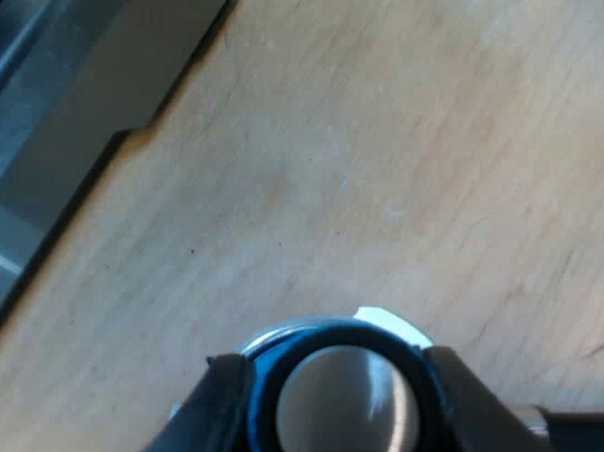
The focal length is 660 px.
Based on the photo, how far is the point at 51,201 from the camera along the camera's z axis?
19.5 cm

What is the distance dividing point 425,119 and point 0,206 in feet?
0.459

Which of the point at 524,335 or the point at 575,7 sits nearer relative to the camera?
the point at 524,335

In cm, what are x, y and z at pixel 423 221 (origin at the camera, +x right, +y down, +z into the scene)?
(4.1, -0.2, 22.4)

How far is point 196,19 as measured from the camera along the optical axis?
0.222 meters

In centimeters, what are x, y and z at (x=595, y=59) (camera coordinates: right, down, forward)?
(10.6, -6.0, 24.3)

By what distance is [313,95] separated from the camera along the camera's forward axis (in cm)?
24.1

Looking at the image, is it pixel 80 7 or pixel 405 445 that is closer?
pixel 405 445

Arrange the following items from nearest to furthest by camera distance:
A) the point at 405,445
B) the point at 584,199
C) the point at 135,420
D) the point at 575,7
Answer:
the point at 405,445
the point at 135,420
the point at 584,199
the point at 575,7

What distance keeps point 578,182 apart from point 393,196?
0.206 ft

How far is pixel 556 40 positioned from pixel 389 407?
203 millimetres

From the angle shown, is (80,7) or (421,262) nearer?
(80,7)

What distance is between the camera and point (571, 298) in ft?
0.704

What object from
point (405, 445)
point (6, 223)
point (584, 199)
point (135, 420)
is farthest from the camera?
point (584, 199)

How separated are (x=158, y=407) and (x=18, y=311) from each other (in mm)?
56

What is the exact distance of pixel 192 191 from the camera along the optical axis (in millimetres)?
230

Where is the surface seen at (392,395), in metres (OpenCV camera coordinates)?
(0.012, 0.022, 0.085)

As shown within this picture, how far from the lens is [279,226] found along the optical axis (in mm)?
225

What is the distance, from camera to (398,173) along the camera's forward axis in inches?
9.07

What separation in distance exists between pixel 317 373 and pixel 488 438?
0.89 inches

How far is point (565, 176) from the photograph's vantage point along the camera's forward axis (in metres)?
0.228

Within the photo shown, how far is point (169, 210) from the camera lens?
0.228 m

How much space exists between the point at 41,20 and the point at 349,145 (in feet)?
0.340
